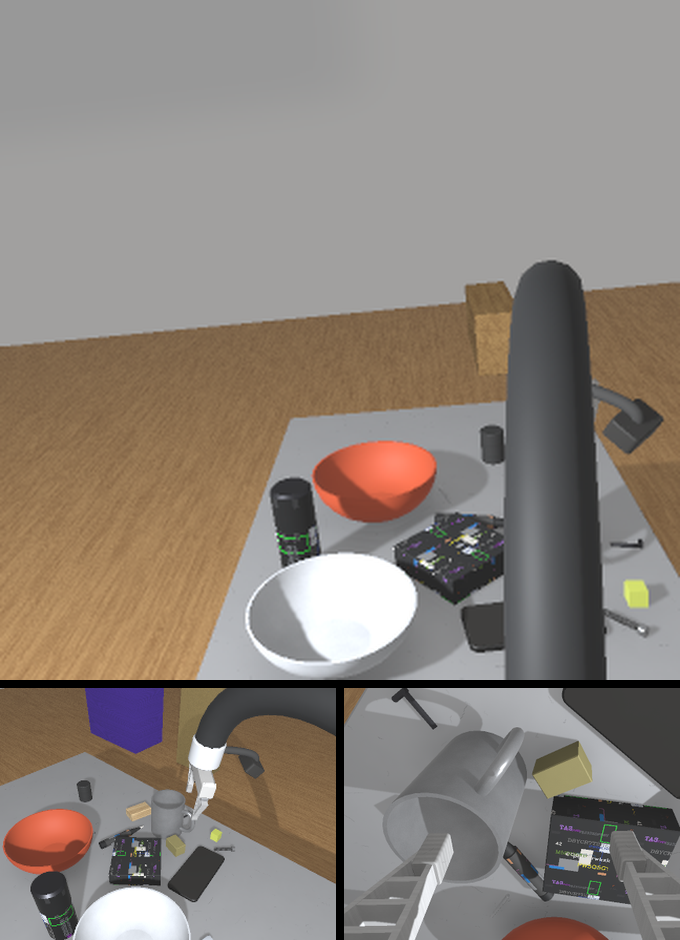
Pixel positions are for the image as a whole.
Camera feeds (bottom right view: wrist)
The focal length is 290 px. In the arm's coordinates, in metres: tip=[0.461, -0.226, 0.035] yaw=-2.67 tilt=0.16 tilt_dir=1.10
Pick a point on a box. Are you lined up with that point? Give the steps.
Box: pixel (589, 843)
Spot straight below the gripper: (555, 732)
Offset right in the image ≈ 0.035 m
Offset up in the image ≈ -0.093 m
Image right, in the arm's axes = (cos(yaw), sin(yaw)) = (cos(-2.67), sin(-2.67)) = (-0.891, -0.454)
Image up, in the arm's axes = (-sin(yaw), cos(yaw)) = (0.454, -0.891)
Move = offset right × image right + offset up × image up = 0.035 × (-0.891, -0.454) + (-0.093) × (0.454, -0.891) = (-0.073, 0.067) m
Goal = tip + move = (0.461, -0.226) + (-0.073, 0.067) = (0.388, -0.159) m
Length of the move = √((-0.073)² + 0.067²) = 0.099 m
Lined up (within 0.02 m)? 0.099 ≥ 0.02, so no
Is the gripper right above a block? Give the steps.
Block: pixel (562, 770)
Spot straight below the gripper: (555, 732)
Offset right in the image ≈ 0.008 m
Offset up in the image ≈ -0.021 m
Image right, in the arm's axes = (cos(yaw), sin(yaw)) = (cos(-2.67), sin(-2.67)) = (-0.891, -0.454)
Image up, in the arm's axes = (-sin(yaw), cos(yaw)) = (0.454, -0.891)
Move = offset right × image right + offset up × image up = 0.008 × (-0.891, -0.454) + (-0.021) × (0.454, -0.891) = (-0.017, 0.015) m
Goal = tip + move = (0.461, -0.226) + (-0.017, 0.015) = (0.444, -0.211) m
Length of the move = √((-0.017)² + 0.015²) = 0.023 m
Lined up (within 0.02 m)? 0.023 ≥ 0.02, so no
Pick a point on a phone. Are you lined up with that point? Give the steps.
Phone: pixel (655, 715)
Spot straight below the gripper: (555, 732)
Offset right in the image ≈ 0.077 m
Offset up in the image ≈ 0.020 m
Image right, in the arm's axes = (cos(yaw), sin(yaw)) = (cos(-2.67), sin(-2.67)) = (-0.891, -0.454)
Image up, in the arm's axes = (-sin(yaw), cos(yaw)) = (0.454, -0.891)
Move = offset right × image right + offset up × image up = 0.077 × (-0.891, -0.454) + 0.020 × (0.454, -0.891) = (-0.060, -0.053) m
Goal = tip + move = (0.461, -0.226) + (-0.060, -0.053) = (0.401, -0.279) m
Length of the move = √((-0.060)² + (-0.053)²) = 0.080 m
Lined up (within 0.02 m)? 0.080 ≥ 0.02, so no
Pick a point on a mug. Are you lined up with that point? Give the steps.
Mug: pixel (462, 789)
Spot straight below the gripper: (555, 732)
Offset right in the image ≈ -0.051 m
Offset up in the image ≈ -0.005 m
Image right, in the arm's axes = (cos(yaw), sin(yaw)) = (cos(-2.67), sin(-2.67)) = (-0.891, -0.454)
Image up, in the arm's axes = (-sin(yaw), cos(yaw)) = (0.454, -0.891)
Move = offset right × image right + offset up × image up = -0.051 × (-0.891, -0.454) + (-0.005) × (0.454, -0.891) = (0.043, 0.028) m
Goal = tip + move = (0.461, -0.226) + (0.043, 0.028) = (0.504, -0.198) m
Length of the move = √(0.043² + 0.028²) = 0.051 m
Lined up (within 0.02 m)? 0.051 ≥ 0.02, so no
